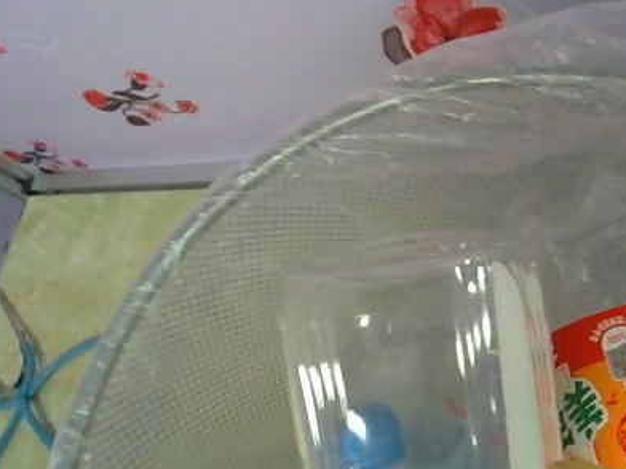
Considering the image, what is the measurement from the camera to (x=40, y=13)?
0.491 m

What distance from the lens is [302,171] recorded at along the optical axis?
0.714 feet

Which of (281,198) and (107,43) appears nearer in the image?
(281,198)

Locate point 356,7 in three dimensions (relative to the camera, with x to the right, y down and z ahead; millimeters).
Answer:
(29, -147, 405)

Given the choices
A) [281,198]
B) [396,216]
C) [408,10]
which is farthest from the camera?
[408,10]

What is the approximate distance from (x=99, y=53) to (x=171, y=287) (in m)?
0.368

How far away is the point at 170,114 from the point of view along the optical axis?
0.590m

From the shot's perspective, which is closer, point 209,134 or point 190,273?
point 190,273

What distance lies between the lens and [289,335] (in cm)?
22.9

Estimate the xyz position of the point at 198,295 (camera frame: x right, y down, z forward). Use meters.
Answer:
(-0.041, 0.022, 0.226)

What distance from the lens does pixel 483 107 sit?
195 mm

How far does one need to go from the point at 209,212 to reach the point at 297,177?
33 mm

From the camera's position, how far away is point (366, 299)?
0.232m

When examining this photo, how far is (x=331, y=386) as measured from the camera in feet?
0.748

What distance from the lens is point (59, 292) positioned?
2.201ft

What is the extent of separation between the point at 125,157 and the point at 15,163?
0.182 m

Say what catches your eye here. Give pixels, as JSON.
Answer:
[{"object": "blue cap", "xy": [372, 441]}, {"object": "clear bottle", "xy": [387, 398]}]

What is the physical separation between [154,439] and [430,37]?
1.018 ft
